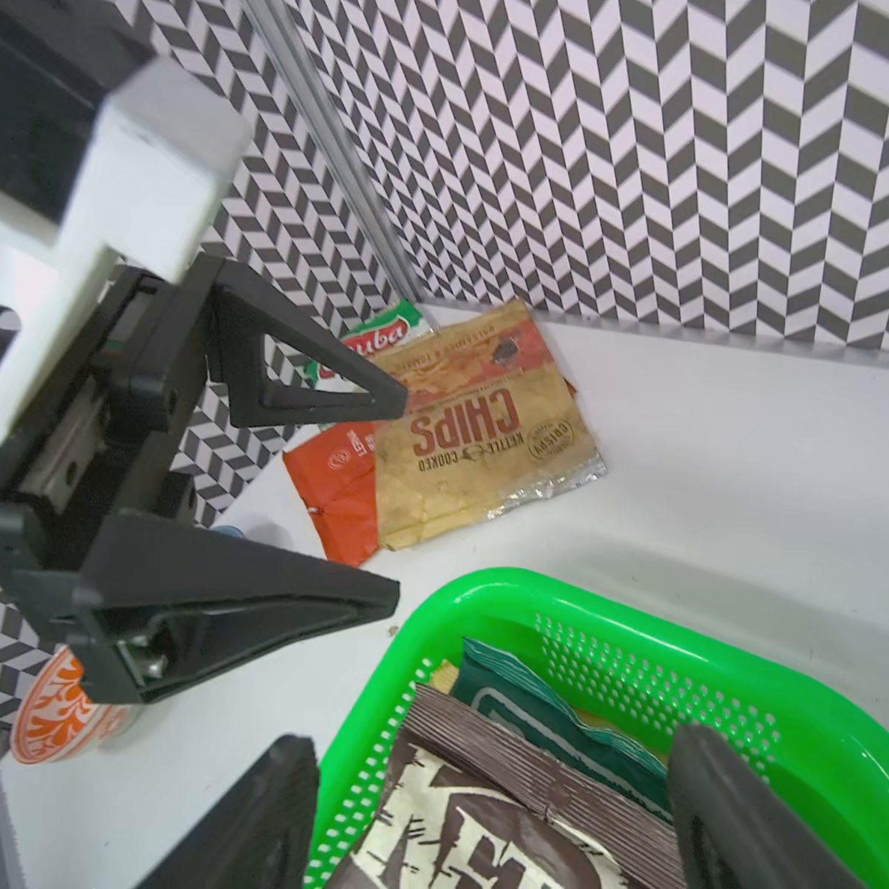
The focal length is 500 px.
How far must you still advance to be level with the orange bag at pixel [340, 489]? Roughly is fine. About 0.39 m.
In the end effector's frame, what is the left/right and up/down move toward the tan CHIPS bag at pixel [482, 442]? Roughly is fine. The gripper should go 0.02 m right and 0.12 m down.
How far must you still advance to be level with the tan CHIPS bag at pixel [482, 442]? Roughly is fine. About 0.38 m.
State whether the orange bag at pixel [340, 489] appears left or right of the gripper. Going by the photo, left.
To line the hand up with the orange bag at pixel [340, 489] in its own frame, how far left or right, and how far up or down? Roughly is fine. The alignment correction needed for the orange bag at pixel [340, 489] in the end effector's frame is 0.13 m left and 0.17 m down.
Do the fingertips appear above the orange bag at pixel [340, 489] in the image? No.
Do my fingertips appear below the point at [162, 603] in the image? Yes.
